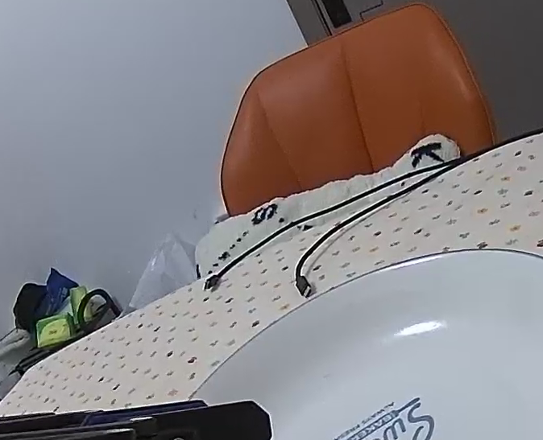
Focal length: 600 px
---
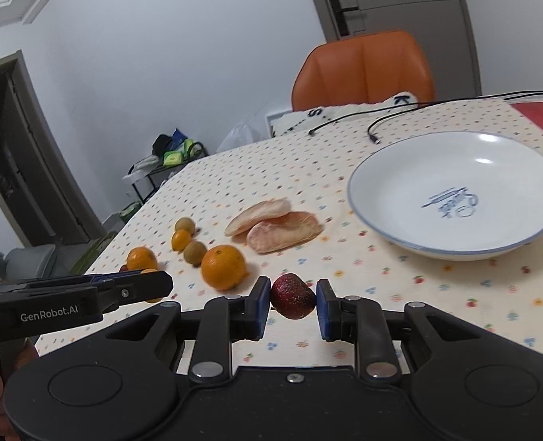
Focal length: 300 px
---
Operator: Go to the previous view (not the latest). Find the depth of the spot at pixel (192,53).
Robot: Around 179.6 centimetres.
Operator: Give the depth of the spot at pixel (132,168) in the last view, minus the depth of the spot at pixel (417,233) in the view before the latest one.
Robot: 168.8 centimetres.
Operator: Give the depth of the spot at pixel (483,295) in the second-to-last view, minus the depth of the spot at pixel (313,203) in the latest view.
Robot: -7.5 centimetres.
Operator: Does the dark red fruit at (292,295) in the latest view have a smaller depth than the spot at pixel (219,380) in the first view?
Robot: Yes.
